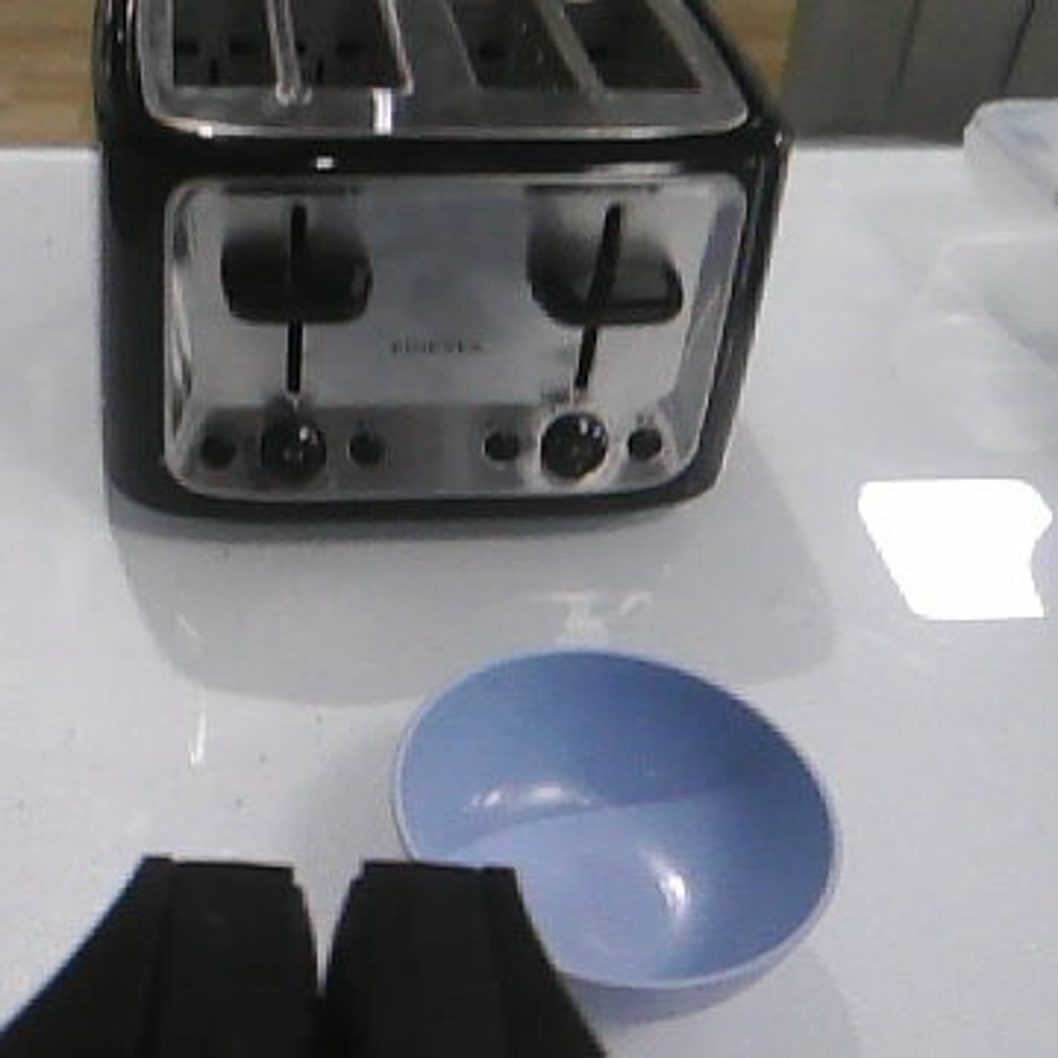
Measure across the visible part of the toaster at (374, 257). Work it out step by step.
True span ~ 24.7 cm
Opposite edges: (104, 257), (765, 257)
Span in the image = 765 - 104 = 661 px
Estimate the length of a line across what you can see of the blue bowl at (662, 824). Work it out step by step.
True span ~ 13.1 cm
Opposite edges: (455, 685), (791, 942)
Span in the image = sqrt((791 - 455)**2 + (942 - 685)**2) = 423 px
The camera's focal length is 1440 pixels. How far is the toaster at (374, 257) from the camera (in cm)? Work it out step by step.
Depth = focal length * true span / span in the image = 1440 * 24.7 / 661 = 53.8 cm
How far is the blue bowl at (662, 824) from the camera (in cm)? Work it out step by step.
Depth = focal length * true span / span in the image = 1440 * 13.1 / 423 = 44.6 cm
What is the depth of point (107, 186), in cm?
51.6
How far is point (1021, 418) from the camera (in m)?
0.699
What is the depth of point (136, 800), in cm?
50.2
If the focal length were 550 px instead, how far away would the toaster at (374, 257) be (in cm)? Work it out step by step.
Depth = focal length * true span / span in the image = 550 * 24.7 / 661 = 20.6 cm
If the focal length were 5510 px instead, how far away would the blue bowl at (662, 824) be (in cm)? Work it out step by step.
Depth = focal length * true span / span in the image = 5510 * 13.1 / 423 = 170.6 cm
